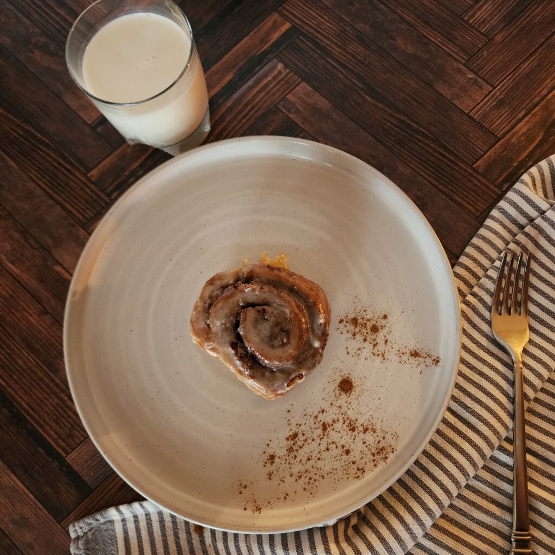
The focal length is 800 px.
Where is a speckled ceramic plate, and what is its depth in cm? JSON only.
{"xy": [200, 395], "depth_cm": 54.6}
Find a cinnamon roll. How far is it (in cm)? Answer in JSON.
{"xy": [262, 326], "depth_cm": 50.5}
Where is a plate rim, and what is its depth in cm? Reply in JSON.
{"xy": [455, 298], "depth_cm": 53.1}
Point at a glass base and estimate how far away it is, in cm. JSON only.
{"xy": [186, 141], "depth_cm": 58.1}
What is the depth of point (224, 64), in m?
0.610
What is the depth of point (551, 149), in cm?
59.4
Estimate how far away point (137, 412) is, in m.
0.544
